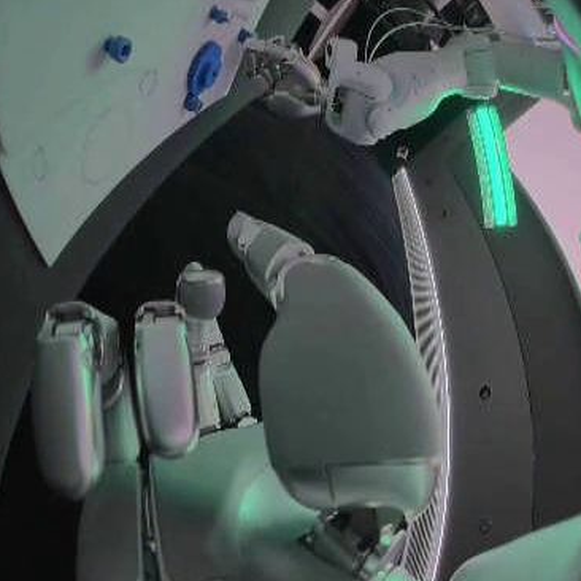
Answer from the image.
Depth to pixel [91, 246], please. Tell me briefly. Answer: The distance from the camera to pixel [91, 246] is 19.2 centimetres.
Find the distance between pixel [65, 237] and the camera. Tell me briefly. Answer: Pixel [65, 237] appears at a camera distance of 12.9 centimetres.
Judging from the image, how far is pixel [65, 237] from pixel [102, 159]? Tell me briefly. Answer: The distance from pixel [65, 237] to pixel [102, 159] is 7.0 centimetres.
